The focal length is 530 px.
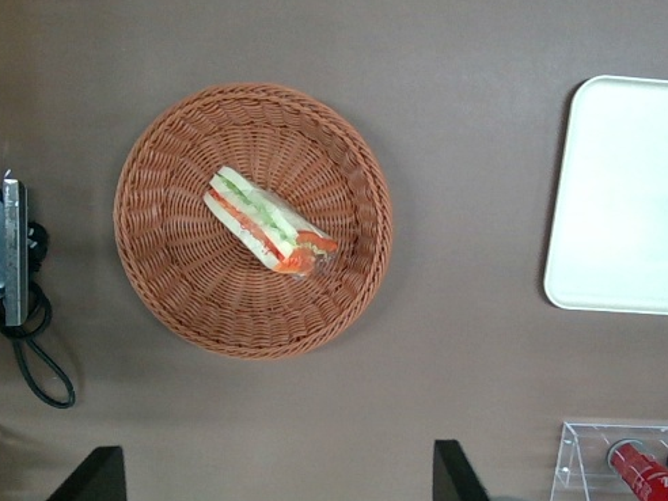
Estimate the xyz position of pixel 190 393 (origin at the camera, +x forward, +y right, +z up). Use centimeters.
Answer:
(65.8, -17.9, -17.9)

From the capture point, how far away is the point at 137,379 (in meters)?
0.656

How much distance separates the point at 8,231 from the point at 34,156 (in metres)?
0.118

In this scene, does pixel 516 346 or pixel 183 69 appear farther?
pixel 516 346

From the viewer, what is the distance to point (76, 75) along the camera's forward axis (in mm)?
590

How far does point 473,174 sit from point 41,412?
0.608m

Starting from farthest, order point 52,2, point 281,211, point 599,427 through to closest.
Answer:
point 599,427
point 52,2
point 281,211

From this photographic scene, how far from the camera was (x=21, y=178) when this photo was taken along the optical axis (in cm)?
61.2

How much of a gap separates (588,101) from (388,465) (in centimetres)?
50.3

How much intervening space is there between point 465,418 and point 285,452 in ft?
0.770

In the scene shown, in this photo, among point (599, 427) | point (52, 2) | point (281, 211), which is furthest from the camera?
point (599, 427)

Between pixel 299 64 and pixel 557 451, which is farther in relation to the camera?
pixel 557 451

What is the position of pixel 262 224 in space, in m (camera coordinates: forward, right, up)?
(0.517, -0.069, 0.025)

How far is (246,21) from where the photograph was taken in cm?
57.6

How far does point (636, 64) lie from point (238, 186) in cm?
45.5

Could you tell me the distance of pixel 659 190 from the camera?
599 mm

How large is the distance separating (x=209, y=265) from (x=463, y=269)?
0.981 feet

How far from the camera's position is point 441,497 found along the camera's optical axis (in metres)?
0.139

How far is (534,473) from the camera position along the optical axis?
0.671m

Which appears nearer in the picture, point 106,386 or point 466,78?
point 466,78

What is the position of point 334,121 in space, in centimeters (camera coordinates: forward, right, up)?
(54.1, 0.1, 13.0)

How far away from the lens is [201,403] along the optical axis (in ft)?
2.168

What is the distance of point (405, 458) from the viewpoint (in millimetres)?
671
